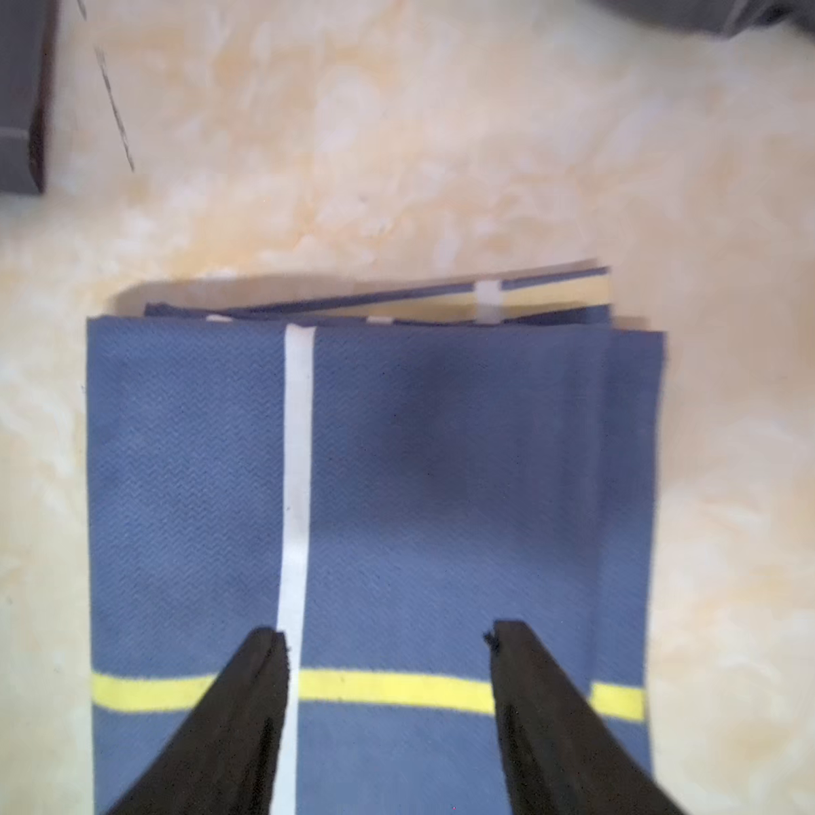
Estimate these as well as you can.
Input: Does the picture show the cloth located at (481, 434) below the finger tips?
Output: no
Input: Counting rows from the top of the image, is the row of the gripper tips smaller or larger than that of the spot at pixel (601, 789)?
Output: smaller
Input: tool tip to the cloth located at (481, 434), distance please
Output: 7 cm
